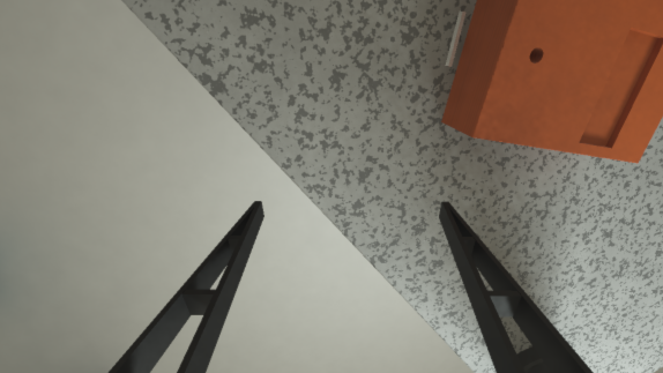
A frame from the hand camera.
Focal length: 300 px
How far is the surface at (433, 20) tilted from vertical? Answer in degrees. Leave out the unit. 90
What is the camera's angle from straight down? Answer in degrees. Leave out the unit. 26
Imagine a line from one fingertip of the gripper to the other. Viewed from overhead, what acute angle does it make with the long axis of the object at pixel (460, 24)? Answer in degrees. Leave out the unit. 80
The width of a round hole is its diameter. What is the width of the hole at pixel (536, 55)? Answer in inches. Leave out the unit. 0.4
